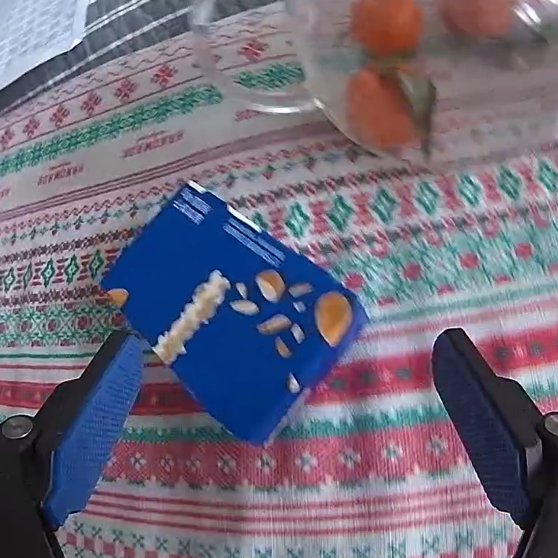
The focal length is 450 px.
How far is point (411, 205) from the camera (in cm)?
17.4
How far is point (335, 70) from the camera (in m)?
0.175
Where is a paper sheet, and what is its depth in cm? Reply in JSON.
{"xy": [25, 17], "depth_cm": 29.7}
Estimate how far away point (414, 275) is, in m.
0.160
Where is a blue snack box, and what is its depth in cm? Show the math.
Position in the image: (251, 325)
Endpoints: (173, 370), (284, 246)
Size in the image = √((284 − 173)² + (370 − 246)²) = 166 px
True size ≈ 5.7 cm
Distance from the camera = focal length × true size ÷ size in the image = 450 × 5.7 ÷ 166 = 15.5 cm
